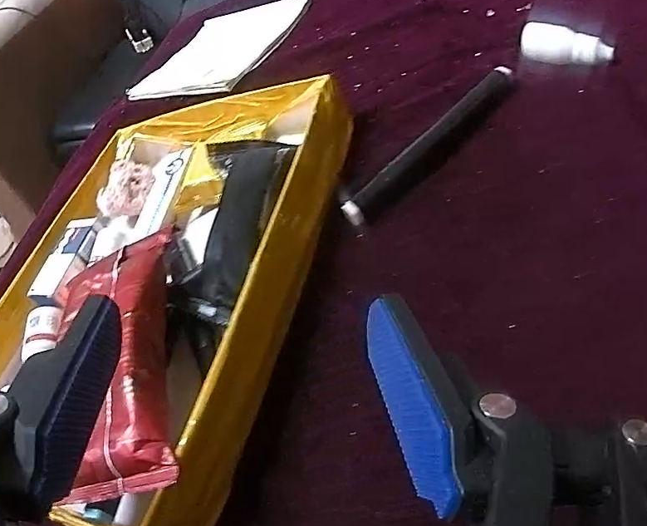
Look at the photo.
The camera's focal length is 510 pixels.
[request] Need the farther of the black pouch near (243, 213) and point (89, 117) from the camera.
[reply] point (89, 117)
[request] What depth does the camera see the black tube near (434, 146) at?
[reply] around 29.1 centimeters
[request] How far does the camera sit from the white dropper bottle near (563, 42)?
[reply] around 28.3 centimeters
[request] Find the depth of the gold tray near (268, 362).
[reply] around 24.9 centimeters
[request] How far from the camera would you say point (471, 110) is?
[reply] around 29.4 centimeters
